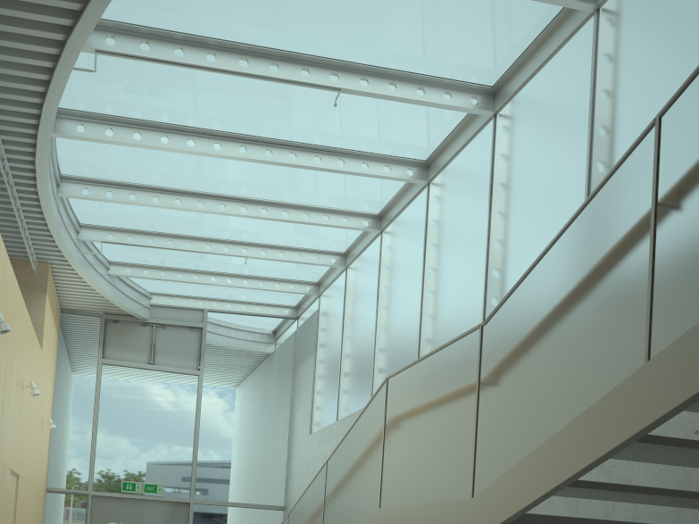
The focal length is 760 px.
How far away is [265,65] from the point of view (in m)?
8.20

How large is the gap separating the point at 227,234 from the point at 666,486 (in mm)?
8955

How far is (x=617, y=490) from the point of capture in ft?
11.8

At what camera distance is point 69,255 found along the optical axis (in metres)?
11.9

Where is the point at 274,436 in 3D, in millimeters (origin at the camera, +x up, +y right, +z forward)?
(-3484, -1552, 15539)

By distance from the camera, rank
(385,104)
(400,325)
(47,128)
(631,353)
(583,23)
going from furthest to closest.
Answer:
(400,325) → (385,104) → (47,128) → (583,23) → (631,353)

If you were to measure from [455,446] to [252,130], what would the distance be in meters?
5.95

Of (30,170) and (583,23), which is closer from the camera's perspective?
(583,23)

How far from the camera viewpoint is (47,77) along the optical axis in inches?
298

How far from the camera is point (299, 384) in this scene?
606 inches

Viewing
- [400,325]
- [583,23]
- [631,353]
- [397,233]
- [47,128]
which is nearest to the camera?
[631,353]

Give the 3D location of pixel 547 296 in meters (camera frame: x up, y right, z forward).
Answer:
(-0.17, 0.96, 3.87)

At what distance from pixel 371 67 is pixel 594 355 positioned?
558 centimetres

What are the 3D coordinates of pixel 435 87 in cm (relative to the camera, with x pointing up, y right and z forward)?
(165, 86, 873)

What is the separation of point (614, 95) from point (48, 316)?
9.38 metres

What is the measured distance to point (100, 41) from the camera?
25.4 ft

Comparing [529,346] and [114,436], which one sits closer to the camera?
[529,346]

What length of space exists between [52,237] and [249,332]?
5.49 meters

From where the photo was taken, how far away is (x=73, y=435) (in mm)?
14351

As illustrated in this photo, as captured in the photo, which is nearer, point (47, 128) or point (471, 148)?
point (47, 128)

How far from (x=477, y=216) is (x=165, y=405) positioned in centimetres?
869

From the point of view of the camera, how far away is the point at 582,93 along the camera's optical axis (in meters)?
7.23

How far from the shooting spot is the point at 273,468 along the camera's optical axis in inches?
603
